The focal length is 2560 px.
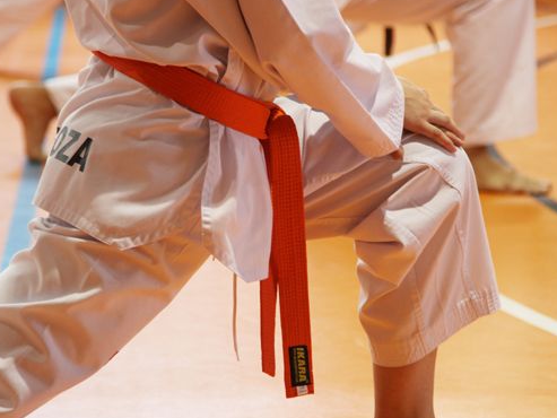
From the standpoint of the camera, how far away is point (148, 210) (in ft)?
10.4

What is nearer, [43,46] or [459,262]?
[459,262]

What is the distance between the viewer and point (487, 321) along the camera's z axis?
5.18 meters

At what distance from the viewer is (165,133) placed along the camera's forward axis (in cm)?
321

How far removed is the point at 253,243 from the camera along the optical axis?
3.26 metres

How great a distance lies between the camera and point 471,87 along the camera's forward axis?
6.96 m

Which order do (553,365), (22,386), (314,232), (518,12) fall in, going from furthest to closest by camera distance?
(518,12)
(553,365)
(314,232)
(22,386)

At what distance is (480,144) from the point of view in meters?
7.04

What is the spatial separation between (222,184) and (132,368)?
5.02ft

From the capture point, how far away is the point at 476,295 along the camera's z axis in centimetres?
354

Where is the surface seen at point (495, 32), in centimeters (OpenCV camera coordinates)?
(59, -48, 694)

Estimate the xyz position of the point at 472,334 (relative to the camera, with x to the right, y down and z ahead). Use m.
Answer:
(0.38, 0.25, 5.06)

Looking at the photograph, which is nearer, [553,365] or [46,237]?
[46,237]

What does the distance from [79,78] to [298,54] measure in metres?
0.44

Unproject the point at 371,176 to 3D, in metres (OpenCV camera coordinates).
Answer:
(0.13, -0.04, 3.49)

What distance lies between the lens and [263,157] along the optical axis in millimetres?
3354

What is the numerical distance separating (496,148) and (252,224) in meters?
4.84

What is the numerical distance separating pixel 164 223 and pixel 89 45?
0.88 ft

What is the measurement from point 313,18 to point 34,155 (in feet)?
14.4

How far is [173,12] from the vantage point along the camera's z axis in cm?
315

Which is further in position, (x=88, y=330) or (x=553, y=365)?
(x=553, y=365)

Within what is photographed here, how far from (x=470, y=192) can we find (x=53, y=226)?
24.1 inches

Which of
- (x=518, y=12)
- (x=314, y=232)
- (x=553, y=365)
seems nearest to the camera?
(x=314, y=232)
